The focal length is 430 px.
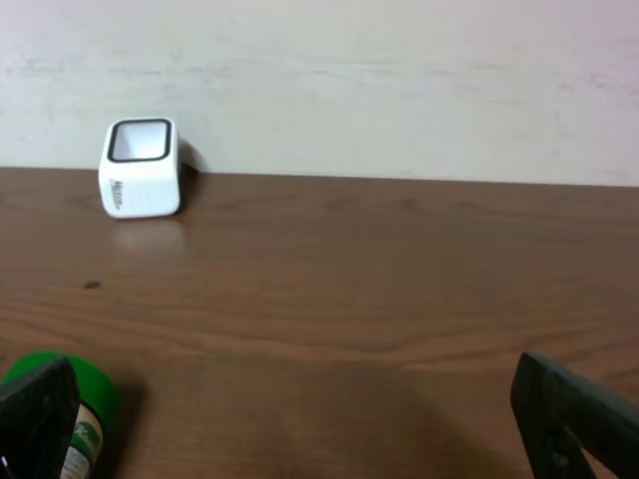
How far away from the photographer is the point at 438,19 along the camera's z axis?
0.507 m

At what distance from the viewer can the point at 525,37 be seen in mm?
515

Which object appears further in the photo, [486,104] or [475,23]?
[486,104]

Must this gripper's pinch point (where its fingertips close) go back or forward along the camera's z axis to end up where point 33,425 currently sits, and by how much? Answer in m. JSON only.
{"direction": "back", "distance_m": 0.021}

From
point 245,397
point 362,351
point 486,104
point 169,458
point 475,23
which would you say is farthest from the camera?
point 486,104

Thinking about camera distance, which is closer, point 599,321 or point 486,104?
point 599,321

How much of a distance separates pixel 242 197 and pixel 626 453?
0.512 m

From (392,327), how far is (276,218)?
21.1cm

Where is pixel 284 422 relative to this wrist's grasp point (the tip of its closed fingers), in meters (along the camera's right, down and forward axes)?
(-0.016, 0.083, 0.181)

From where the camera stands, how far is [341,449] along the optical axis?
10.32 inches

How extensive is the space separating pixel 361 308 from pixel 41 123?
1.744 ft

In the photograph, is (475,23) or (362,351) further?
(475,23)

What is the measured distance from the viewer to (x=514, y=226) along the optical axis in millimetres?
508

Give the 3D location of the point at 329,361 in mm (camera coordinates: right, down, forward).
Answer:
(7, 90, 321)

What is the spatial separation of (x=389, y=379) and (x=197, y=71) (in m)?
0.444

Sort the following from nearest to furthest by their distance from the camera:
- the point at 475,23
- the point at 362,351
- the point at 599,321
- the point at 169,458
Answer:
the point at 169,458
the point at 362,351
the point at 599,321
the point at 475,23

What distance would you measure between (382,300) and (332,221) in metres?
0.147

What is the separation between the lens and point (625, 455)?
0.068 meters

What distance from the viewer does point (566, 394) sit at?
0.080 m

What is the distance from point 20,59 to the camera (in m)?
0.542

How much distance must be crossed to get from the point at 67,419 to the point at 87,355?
0.873 ft

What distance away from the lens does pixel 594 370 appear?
32.6 centimetres

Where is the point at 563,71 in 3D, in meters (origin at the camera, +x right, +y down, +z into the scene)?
(0.291, -0.201, 0.533)

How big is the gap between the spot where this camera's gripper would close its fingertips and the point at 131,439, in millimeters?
216

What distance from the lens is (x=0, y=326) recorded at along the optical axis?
33.3 cm

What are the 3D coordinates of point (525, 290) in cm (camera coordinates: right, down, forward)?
(18.6, 4.6, 40.5)

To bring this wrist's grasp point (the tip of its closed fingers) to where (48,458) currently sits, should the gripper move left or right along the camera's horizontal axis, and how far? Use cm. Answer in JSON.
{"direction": "left", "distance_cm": 4.6}
